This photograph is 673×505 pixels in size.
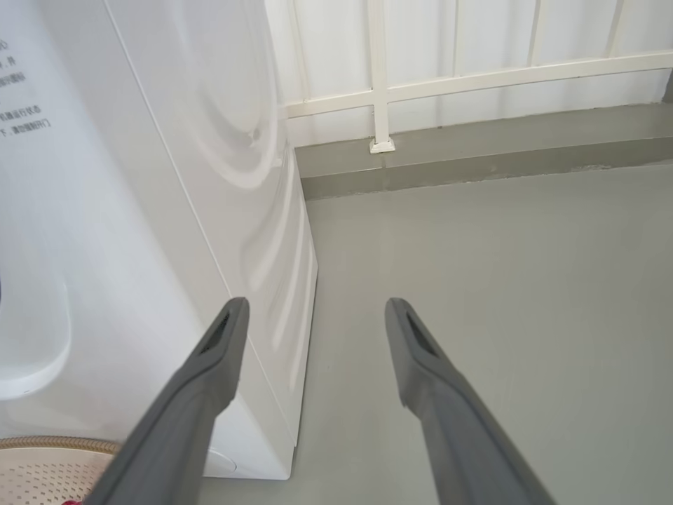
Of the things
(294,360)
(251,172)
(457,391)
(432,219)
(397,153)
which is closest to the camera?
(457,391)

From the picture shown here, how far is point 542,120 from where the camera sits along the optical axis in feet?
3.911

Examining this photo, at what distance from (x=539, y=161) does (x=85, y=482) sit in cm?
123.4

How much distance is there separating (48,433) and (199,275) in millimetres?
341

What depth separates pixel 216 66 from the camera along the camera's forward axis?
309 millimetres

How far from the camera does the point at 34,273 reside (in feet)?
0.780

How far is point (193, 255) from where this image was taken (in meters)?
0.239

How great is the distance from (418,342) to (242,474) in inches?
17.20

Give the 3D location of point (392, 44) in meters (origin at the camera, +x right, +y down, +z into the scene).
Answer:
(0.158, -0.611, 1.076)

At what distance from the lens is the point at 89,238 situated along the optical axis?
0.194 metres

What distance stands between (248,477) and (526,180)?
1034 mm

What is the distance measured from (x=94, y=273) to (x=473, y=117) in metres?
1.309

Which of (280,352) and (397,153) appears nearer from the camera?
(280,352)

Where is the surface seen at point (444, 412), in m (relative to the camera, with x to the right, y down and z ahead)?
(0.022, 0.033, 0.071)

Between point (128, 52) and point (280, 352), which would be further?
point (280, 352)

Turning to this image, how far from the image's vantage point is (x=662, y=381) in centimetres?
51.9

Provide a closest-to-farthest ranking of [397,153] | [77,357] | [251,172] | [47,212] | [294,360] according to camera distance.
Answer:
[47,212] < [77,357] < [251,172] < [294,360] < [397,153]

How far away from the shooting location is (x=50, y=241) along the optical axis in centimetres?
19.6

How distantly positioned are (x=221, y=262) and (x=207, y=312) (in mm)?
47

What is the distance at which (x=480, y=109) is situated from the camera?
1.244 meters

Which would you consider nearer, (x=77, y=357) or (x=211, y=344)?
(x=211, y=344)

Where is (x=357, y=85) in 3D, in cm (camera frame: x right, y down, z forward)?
(6.0, -52.1, 112.7)

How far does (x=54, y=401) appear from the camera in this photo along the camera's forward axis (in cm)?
31.3
